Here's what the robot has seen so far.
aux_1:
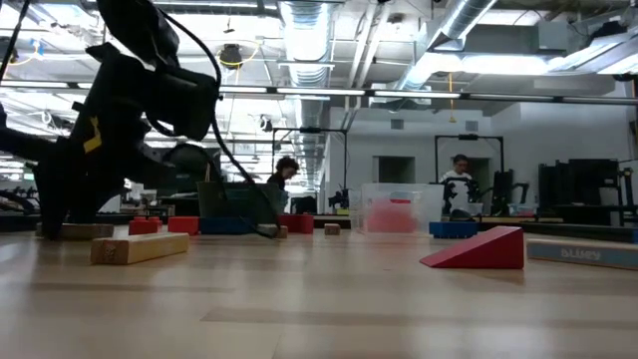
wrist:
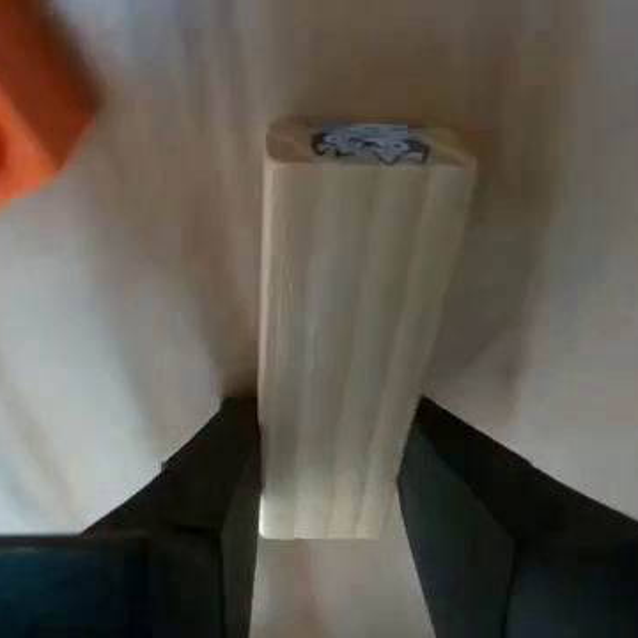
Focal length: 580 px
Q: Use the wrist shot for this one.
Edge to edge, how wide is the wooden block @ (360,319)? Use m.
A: Approximately 0.025 m
